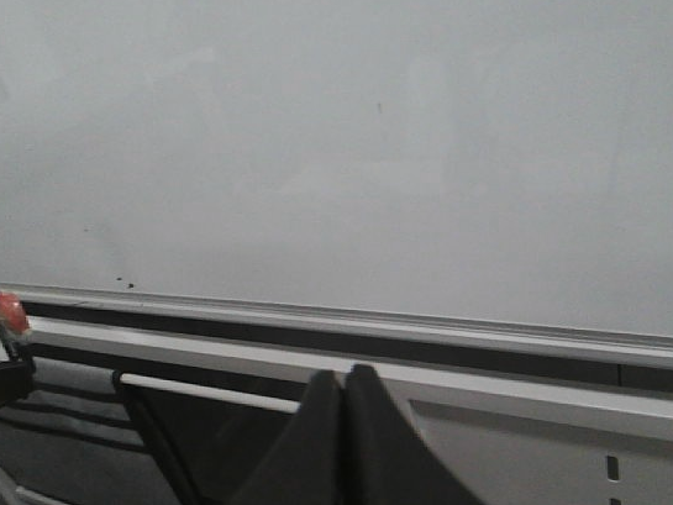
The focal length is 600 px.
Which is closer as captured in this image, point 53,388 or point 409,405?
point 409,405

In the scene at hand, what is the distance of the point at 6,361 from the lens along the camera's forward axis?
0.363m

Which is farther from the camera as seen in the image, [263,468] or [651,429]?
[651,429]

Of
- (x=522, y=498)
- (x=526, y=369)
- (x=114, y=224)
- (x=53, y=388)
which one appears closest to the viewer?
(x=526, y=369)

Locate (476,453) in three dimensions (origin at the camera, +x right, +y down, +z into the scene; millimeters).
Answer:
(99, 143, 430)

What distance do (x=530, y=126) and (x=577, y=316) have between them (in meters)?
0.112

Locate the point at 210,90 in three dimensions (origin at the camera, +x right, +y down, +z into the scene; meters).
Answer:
(-0.073, -0.094, 0.355)

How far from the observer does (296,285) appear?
41.3cm

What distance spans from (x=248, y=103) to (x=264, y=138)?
0.022 meters

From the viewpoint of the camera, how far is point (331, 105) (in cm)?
32.4

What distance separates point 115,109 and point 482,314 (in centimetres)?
26.7

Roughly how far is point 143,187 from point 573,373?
30.8 centimetres

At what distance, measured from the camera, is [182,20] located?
1.105ft

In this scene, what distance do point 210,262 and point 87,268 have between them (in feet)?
0.457

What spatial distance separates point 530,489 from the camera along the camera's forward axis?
426 mm

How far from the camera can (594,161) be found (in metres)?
0.279

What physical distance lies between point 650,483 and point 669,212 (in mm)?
194

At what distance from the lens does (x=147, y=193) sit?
42.8cm

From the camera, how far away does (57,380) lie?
2.120 feet

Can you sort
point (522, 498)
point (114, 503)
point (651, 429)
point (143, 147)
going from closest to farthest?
1. point (651, 429)
2. point (143, 147)
3. point (522, 498)
4. point (114, 503)

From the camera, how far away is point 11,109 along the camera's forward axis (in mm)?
443

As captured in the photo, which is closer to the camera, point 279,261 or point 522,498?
point 279,261

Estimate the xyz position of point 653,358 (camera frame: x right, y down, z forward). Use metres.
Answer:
(0.164, 0.055, 0.313)
